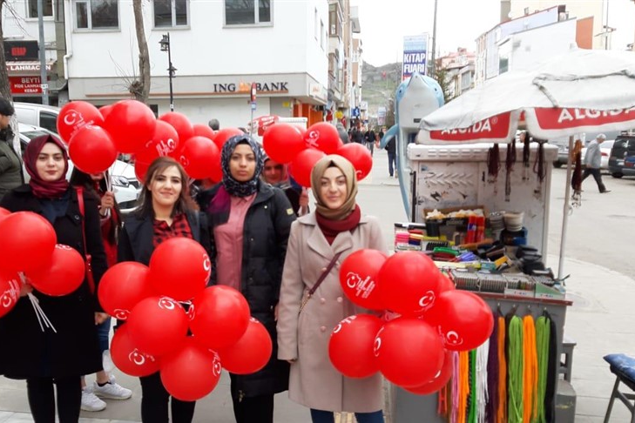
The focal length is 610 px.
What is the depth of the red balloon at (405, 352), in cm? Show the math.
Edges: (374, 352), (445, 352)
Real size ≈ 30.1 cm
Size in pixels = 445 - 374 = 71 px
Depth = focal length · real size / size in pixels = 610 · 30.1 / 71 = 258.6 cm
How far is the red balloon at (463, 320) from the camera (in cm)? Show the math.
Edges: (442, 292), (480, 345)
Real size ≈ 28.8 cm
Size in pixels = √((480 - 442)² + (345 - 292)²) = 65 px
Depth = focal length · real size / size in pixels = 610 · 28.8 / 65 = 270.3 cm
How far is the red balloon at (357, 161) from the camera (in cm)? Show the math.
Edges: (344, 144), (367, 175)
Real size ≈ 31.2 cm
Size in pixels = √((367 - 344)² + (175 - 144)²) = 39 px
Depth = focal length · real size / size in pixels = 610 · 31.2 / 39 = 488.0 cm
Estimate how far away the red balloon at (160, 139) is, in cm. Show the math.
Edges: (164, 121), (139, 161)
Real size ≈ 32.5 cm
Size in pixels = √((164 - 139)² + (161 - 121)²) = 47 px
Depth = focal length · real size / size in pixels = 610 · 32.5 / 47 = 421.8 cm
